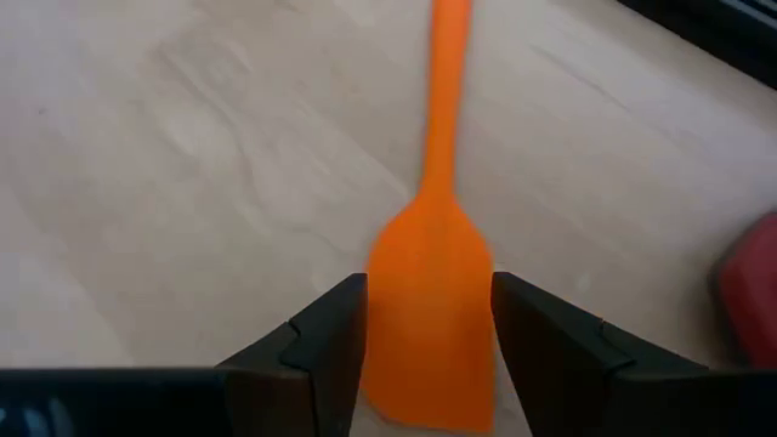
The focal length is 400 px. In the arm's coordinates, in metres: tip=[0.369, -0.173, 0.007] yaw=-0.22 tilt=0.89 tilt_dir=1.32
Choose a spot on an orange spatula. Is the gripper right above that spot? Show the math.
Orange spatula: pixel (427, 374)
Going straight down, the gripper lands at: (426, 296)
Gap right in the image ≈ -0.001 m
Gap up in the image ≈ -0.021 m
Image right, in the arm's axes = (cos(yaw), sin(yaw)) = (cos(-0.22), sin(-0.22)) = (0.976, -0.218)
Image up, in the arm's axes = (-sin(yaw), cos(yaw)) = (0.218, 0.976)
Move = gap right · image right + gap up · image up = -0.001 · (0.976, -0.218) + (-0.021) · (0.218, 0.976) = (-0.006, -0.020) m
Goal = tip + move = (0.369, -0.173) + (-0.006, -0.020) = (0.363, -0.193) m
Distance to move = √((-0.006)² + (-0.020)²) = 0.021 m
Lined up (within 0.02 m)? 0.021 ≥ 0.02, so no
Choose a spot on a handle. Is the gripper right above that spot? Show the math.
Handle: pixel (443, 46)
Going straight down, the gripper lands at: (426, 296)
Gap right in the image ≈ 0.012 m
Gap up in the image ≈ 0.108 m
Image right, in the arm's axes = (cos(yaw), sin(yaw)) = (cos(-0.22), sin(-0.22)) = (0.976, -0.218)
Image up, in the arm's axes = (-sin(yaw), cos(yaw)) = (0.218, 0.976)
Move = gap right · image right + gap up · image up = 0.012 · (0.976, -0.218) + 0.108 · (0.218, 0.976) = (0.035, 0.103) m
Goal = tip + move = (0.369, -0.173) + (0.035, 0.103) = (0.404, -0.070) m
Distance to move = √(0.035² + 0.103²) = 0.109 m
Lined up (within 0.02 m)? 0.109 ≥ 0.02, so no
